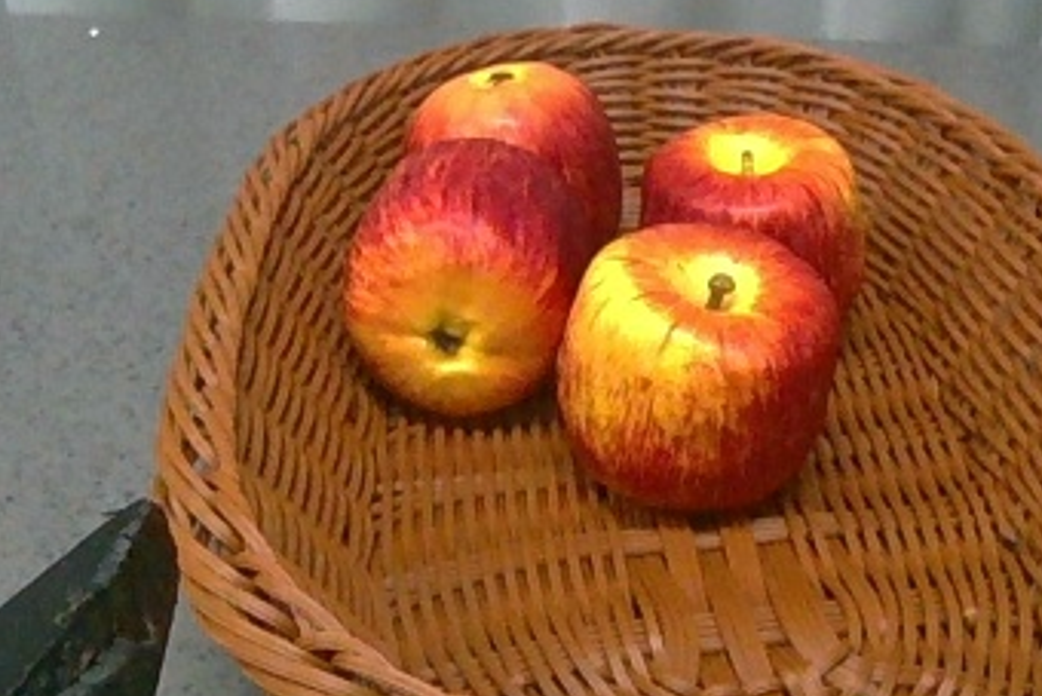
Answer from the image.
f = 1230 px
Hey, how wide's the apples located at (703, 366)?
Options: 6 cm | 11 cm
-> 6 cm
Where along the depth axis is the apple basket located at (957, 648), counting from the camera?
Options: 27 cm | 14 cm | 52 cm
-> 27 cm
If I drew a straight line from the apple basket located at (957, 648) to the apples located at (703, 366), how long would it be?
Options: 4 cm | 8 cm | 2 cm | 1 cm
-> 8 cm
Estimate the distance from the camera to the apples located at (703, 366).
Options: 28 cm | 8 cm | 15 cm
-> 28 cm
